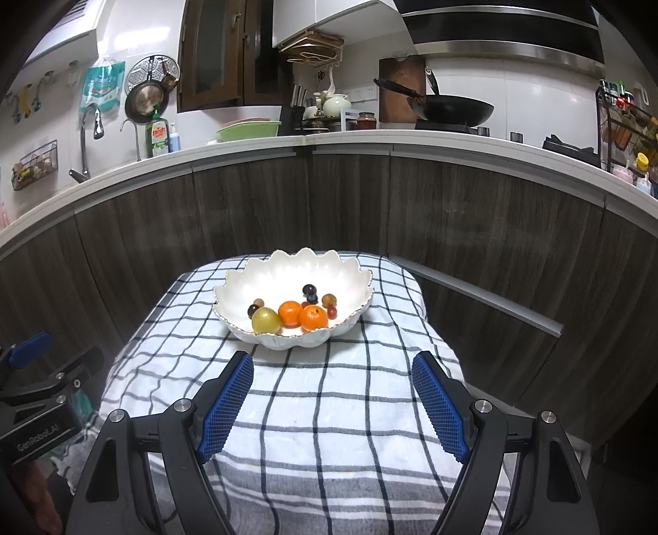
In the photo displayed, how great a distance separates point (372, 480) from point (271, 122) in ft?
4.139

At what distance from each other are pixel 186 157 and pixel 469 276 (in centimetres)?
86.2

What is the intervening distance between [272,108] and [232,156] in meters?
0.791

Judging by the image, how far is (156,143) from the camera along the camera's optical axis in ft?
2.543

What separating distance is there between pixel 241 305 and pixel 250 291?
1.70 inches

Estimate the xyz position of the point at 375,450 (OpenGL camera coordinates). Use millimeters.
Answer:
(47, -180, -230)

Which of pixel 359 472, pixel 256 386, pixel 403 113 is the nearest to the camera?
pixel 359 472

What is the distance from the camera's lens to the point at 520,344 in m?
0.537

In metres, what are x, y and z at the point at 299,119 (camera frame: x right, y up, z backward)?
(-0.183, 0.896, -1.165)

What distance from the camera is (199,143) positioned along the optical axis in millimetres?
1003

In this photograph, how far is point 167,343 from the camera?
1.250 ft

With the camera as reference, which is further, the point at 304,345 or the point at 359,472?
the point at 304,345

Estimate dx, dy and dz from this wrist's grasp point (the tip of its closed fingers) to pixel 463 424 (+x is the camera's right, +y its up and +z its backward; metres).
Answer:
(0.042, -0.009, 0.064)

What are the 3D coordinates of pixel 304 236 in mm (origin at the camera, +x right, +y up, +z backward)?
(-119, 198, -1034)

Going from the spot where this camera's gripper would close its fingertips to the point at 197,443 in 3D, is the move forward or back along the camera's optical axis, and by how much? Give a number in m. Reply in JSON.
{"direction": "back", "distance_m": 0.070}

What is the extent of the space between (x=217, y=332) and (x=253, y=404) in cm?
17.9

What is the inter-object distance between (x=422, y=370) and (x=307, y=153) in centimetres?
95.3

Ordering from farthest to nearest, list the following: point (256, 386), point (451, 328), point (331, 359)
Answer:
1. point (451, 328)
2. point (331, 359)
3. point (256, 386)

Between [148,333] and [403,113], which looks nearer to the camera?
[148,333]

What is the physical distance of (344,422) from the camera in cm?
27.0

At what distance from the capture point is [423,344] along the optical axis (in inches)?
14.51

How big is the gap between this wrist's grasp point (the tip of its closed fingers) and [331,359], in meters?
0.248

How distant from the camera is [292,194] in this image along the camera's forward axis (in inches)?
36.02

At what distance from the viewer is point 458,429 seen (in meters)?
0.065

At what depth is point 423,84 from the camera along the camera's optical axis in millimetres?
867

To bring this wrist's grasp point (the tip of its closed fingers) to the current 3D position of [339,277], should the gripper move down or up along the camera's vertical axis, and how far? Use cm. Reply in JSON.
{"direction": "up", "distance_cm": 5.0}

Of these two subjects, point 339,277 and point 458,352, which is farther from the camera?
point 458,352
